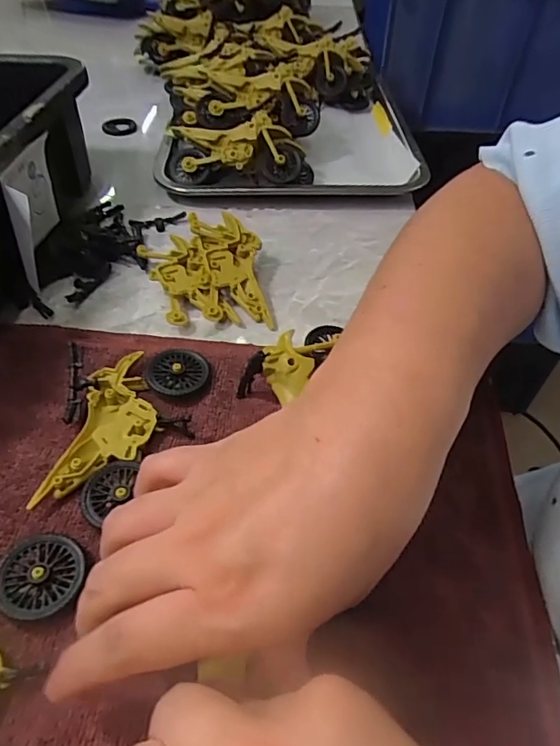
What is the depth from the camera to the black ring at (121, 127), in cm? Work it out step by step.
Edges: (101, 128), (137, 126)
Physical size parallel to the image plane ~ 4.2 cm
Apparent size = sqrt((137 - 101)**2 + (128 - 126)**2) = 36 px
Focal length ~ 510 px
Distance = focal length * physical size / apparent size = 510 * 4.2 / 36 = 59.5 cm
